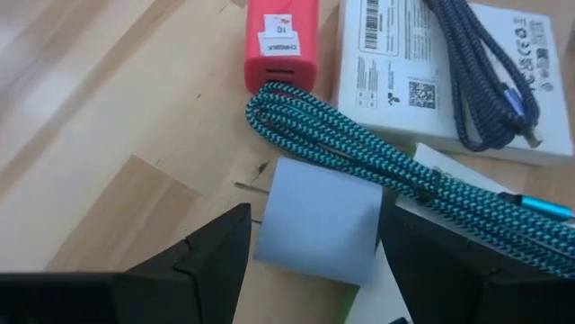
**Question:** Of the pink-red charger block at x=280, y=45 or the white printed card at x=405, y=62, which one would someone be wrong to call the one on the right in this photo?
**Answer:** The pink-red charger block.

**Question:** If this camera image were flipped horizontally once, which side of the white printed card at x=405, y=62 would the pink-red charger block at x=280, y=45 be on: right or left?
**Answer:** Right.

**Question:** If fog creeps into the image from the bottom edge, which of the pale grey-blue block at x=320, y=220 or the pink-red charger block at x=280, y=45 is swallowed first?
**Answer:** The pale grey-blue block.

